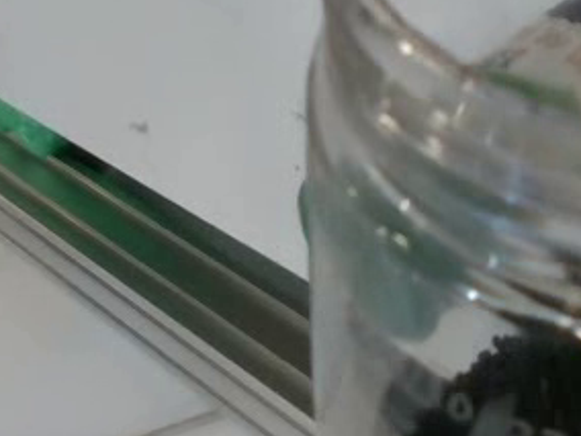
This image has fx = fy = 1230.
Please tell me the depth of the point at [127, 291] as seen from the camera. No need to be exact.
29 inches

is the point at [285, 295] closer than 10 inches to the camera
no

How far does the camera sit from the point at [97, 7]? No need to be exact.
20 inches

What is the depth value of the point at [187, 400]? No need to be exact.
29 inches

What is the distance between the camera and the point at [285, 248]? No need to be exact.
20 inches

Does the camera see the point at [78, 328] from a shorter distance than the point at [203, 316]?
no

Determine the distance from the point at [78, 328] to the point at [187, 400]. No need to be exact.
4 inches

